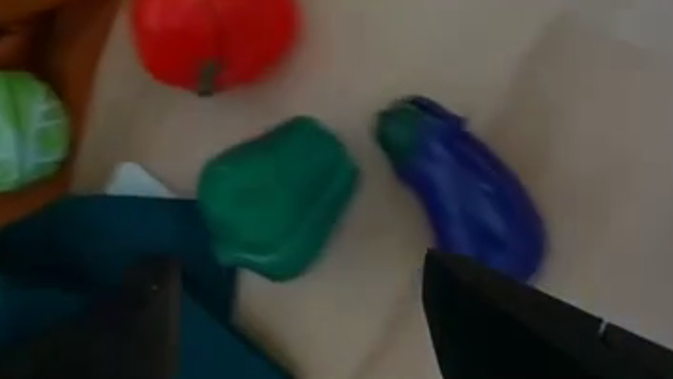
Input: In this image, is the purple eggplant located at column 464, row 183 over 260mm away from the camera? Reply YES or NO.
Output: NO
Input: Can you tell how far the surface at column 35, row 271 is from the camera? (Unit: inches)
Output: 8.8
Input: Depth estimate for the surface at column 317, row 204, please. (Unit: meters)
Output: 0.202
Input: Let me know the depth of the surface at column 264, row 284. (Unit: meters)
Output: 0.232
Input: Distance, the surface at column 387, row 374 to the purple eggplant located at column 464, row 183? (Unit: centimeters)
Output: 7.8
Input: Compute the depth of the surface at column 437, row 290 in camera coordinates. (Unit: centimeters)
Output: 10.3
